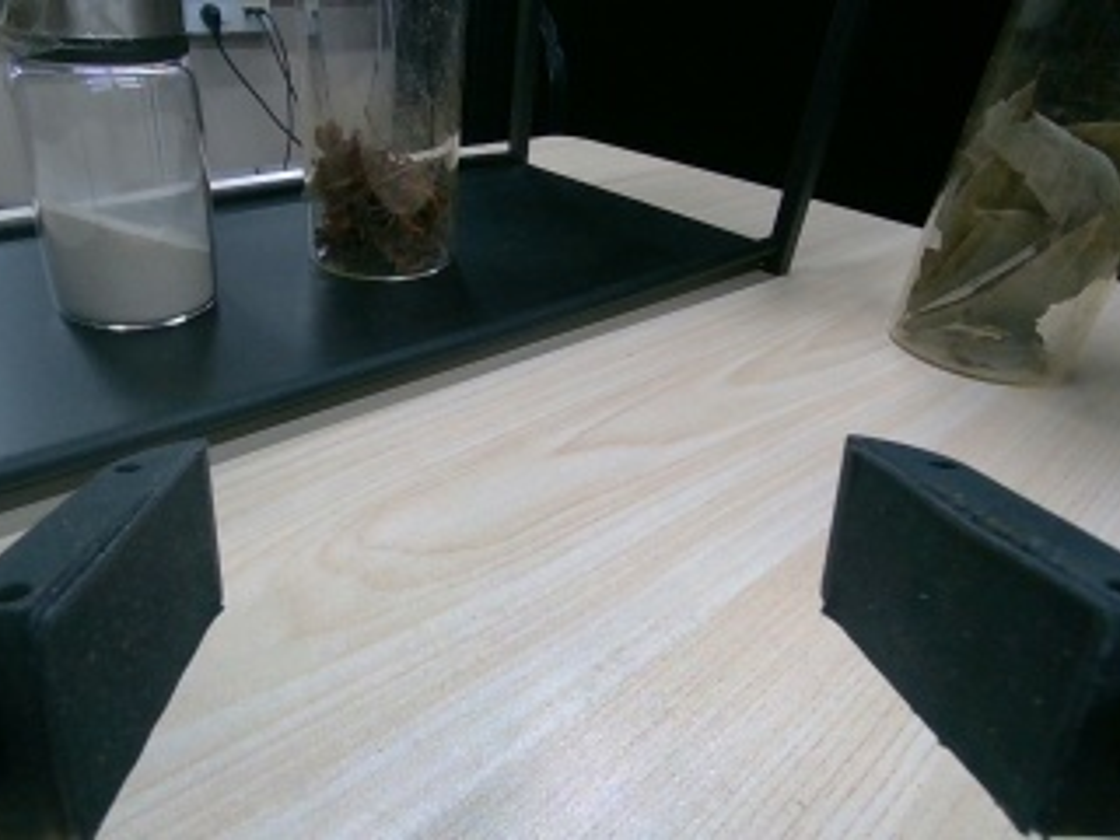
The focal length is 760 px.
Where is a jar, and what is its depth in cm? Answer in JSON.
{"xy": [103, 89], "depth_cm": 22.6}
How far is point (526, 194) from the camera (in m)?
0.442
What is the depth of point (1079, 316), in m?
0.274
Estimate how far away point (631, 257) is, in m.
0.363
